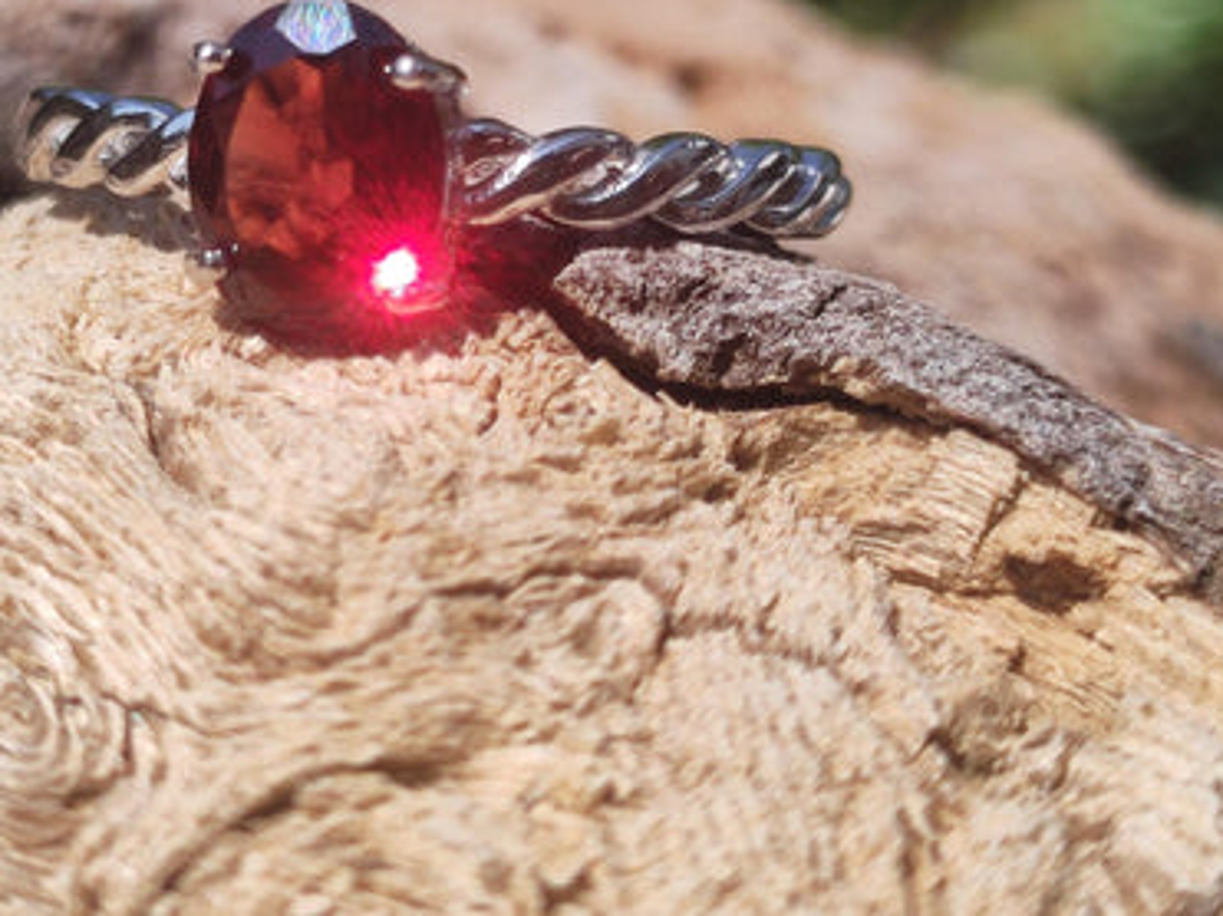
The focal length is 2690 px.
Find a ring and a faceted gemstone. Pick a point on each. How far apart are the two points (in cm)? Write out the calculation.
Ring: pixel (387, 169), depth ~ 6.4 cm
Faceted gemstone: pixel (321, 172), depth ~ 6.4 cm
Gap across the image ~ 0.2 cm
Depth gap = 6.4 - 6.4 = 0.0 cm
Total distance = sqrt(gap across the image**2 + depth gap**2) = sqrt(0.2**2 + 0.0**2) = 0.2 cm
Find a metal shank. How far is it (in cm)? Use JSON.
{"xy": [482, 166], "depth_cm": 6.5}
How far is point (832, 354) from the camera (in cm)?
6.1
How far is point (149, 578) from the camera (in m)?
0.057
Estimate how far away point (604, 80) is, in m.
0.086
